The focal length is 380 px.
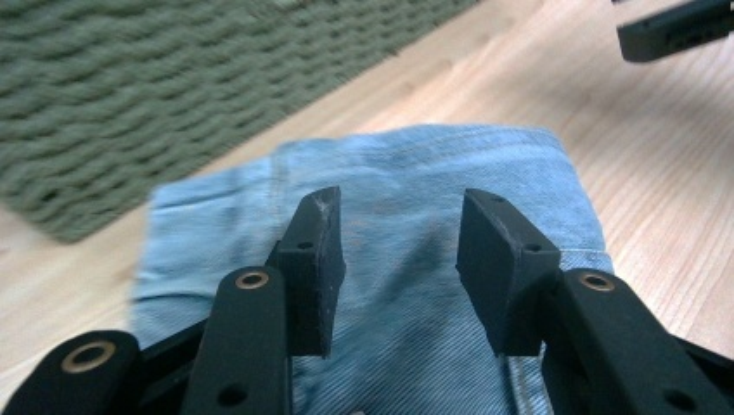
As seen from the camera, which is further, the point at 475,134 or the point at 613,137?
the point at 613,137

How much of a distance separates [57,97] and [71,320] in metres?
0.101

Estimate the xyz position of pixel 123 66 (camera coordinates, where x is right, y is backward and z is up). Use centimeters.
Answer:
(-10.5, -16.0, 6.1)

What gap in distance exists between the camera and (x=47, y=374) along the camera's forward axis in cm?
5.2

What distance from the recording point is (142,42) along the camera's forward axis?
0.159 metres

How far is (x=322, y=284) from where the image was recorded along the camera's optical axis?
0.080 meters

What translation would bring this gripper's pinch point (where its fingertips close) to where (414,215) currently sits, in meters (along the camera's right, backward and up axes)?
(0.015, -0.079, 0.004)

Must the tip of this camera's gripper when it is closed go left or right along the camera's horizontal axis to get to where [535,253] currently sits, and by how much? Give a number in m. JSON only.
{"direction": "right", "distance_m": 0.024}

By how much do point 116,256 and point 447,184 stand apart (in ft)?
0.579

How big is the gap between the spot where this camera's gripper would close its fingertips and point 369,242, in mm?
73

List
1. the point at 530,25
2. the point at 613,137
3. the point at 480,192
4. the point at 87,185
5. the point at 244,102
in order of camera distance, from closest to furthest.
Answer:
the point at 480,192, the point at 87,185, the point at 244,102, the point at 613,137, the point at 530,25

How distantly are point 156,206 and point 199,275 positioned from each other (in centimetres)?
5.0

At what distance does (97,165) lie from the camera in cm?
17.8

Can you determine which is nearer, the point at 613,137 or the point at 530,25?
the point at 613,137

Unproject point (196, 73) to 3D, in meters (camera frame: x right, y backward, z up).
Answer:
(-0.084, -0.185, 0.067)

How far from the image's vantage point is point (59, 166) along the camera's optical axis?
166mm

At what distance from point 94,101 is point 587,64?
0.324m

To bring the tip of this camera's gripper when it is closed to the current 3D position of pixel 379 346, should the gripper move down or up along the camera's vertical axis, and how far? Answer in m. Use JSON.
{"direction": "down", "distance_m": 0.048}

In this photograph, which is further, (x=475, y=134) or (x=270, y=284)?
(x=475, y=134)

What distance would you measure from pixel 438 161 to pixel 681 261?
14.4cm

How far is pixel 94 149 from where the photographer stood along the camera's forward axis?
17.2cm

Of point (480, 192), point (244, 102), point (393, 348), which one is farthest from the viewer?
point (244, 102)

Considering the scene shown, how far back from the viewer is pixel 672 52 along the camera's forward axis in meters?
0.182

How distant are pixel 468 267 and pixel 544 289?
2.7cm

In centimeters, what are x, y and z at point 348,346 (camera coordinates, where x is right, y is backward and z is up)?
(-0.7, -15.3, -5.7)

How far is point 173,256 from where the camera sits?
0.187 metres

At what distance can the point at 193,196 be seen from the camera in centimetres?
20.5
